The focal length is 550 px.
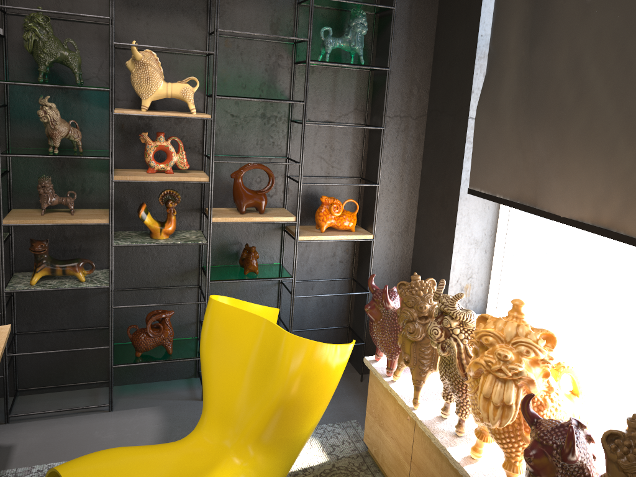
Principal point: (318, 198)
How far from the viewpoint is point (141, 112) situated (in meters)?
2.75

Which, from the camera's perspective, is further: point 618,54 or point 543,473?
point 618,54

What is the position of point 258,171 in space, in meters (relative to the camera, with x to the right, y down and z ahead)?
(-0.35, -0.16, 3.28)

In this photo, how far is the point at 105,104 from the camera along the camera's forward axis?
293 cm

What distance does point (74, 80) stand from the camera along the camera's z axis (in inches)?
113

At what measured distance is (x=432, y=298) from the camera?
2.24m

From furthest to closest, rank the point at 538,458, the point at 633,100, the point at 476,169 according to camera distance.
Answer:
the point at 476,169
the point at 633,100
the point at 538,458

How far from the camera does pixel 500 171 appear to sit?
2.72 m

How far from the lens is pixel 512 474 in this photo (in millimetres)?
1740

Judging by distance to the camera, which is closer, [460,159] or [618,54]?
[618,54]

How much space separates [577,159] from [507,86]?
1.98ft

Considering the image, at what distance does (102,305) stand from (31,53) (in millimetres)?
1403

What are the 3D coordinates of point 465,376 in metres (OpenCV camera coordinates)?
(0.54, 0.64, 2.00)

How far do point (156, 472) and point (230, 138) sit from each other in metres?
1.80

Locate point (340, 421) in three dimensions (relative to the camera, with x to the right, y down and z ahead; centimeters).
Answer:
(13, 124, 305)

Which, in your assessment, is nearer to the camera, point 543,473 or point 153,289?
point 543,473

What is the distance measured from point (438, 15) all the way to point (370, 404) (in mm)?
2218

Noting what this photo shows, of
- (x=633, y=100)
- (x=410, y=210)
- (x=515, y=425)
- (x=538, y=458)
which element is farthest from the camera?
(x=410, y=210)

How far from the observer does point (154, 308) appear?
3.24m

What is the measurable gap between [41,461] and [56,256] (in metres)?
1.02

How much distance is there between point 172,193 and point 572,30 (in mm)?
2089

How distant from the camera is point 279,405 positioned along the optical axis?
2.03 metres

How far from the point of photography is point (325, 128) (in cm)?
337
